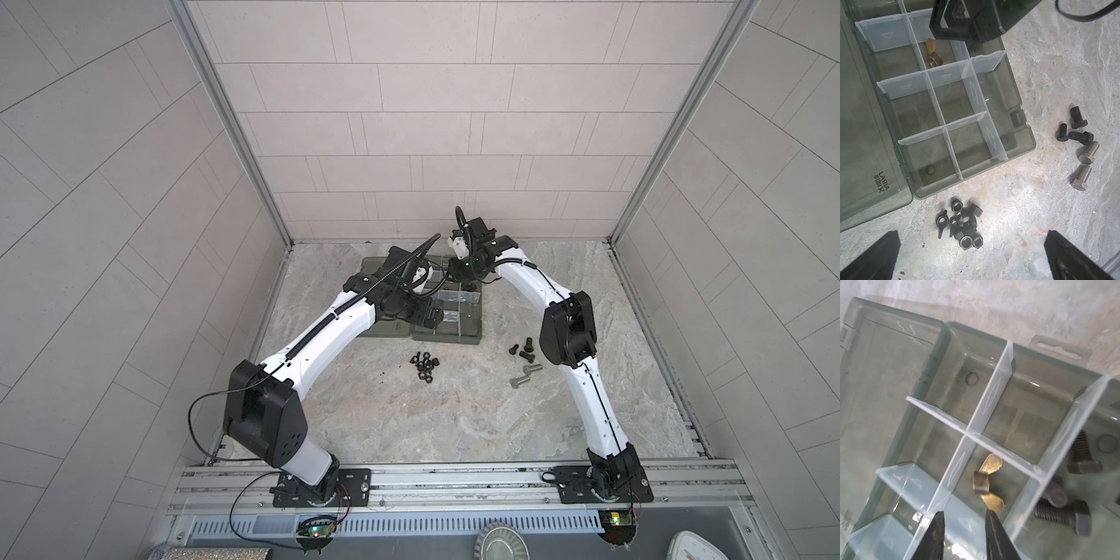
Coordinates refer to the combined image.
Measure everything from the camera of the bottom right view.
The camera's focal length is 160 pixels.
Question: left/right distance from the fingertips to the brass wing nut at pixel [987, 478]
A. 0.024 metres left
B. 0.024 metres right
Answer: B

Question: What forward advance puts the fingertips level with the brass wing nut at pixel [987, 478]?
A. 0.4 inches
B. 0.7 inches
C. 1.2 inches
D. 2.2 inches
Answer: D

